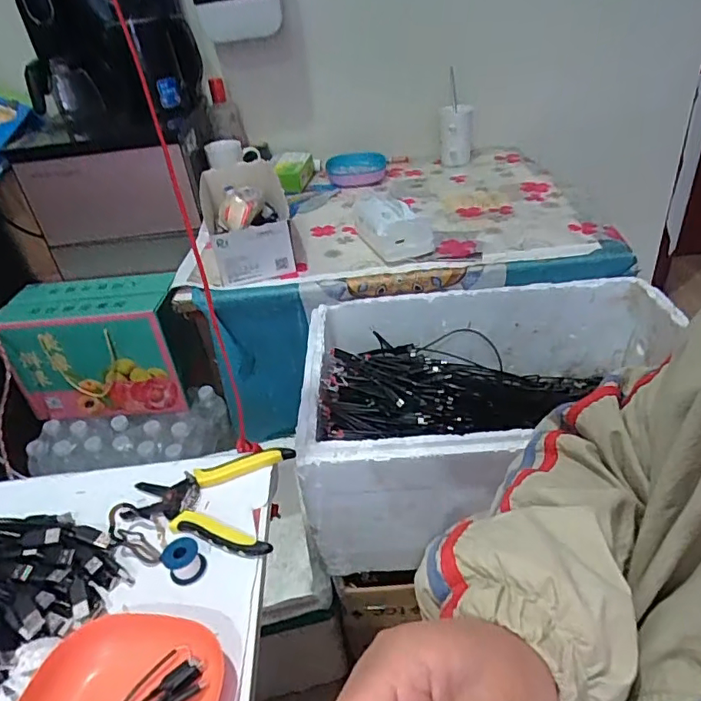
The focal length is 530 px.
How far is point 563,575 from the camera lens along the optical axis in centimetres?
24.1

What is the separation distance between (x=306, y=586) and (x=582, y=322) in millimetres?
667

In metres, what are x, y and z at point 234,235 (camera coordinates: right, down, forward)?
(-0.170, -0.170, 0.786)

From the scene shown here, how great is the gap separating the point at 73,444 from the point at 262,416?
0.380 metres

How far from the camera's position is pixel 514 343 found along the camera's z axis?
874 mm

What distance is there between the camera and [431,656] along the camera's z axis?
19.9 centimetres

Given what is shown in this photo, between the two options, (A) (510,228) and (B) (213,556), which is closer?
(B) (213,556)

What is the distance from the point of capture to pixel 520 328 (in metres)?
0.857

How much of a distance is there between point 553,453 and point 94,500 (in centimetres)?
44.1

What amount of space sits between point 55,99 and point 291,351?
673mm

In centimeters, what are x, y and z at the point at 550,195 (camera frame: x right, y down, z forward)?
(38.1, -29.7, 101.6)

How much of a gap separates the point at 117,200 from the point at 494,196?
0.704 meters

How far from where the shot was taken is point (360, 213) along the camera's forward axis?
89.4 cm

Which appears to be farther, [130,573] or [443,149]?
[443,149]

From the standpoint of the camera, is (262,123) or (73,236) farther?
(262,123)

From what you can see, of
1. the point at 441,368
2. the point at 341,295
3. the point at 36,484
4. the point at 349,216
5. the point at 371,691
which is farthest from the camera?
the point at 349,216

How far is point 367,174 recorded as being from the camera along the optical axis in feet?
3.781

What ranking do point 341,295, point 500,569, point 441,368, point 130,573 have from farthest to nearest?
point 341,295
point 441,368
point 130,573
point 500,569

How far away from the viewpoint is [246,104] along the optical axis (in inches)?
48.25

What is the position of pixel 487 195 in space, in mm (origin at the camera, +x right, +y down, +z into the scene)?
(275, -311, 1066)

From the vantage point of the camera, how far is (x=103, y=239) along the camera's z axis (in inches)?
40.44

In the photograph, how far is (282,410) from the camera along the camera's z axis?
0.993 metres

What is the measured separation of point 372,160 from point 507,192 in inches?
13.21
